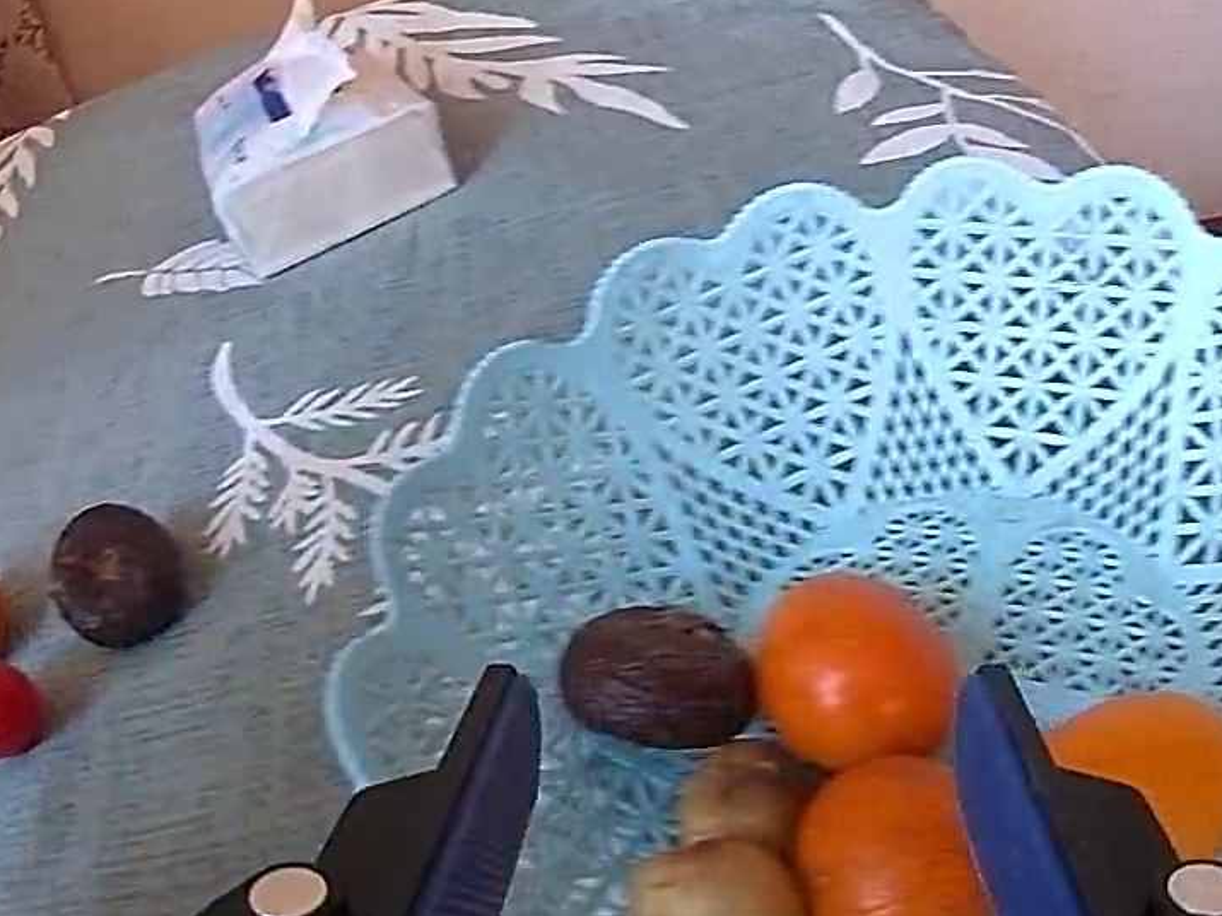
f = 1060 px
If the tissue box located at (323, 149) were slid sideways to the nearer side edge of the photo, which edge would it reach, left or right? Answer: Left
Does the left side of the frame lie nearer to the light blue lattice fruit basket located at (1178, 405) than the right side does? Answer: No
